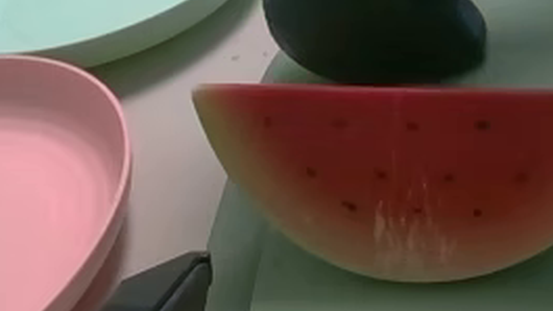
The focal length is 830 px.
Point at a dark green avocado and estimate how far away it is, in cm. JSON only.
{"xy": [368, 5], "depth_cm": 31.2}
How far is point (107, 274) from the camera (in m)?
0.304
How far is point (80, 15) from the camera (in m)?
0.431
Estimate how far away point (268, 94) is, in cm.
23.9
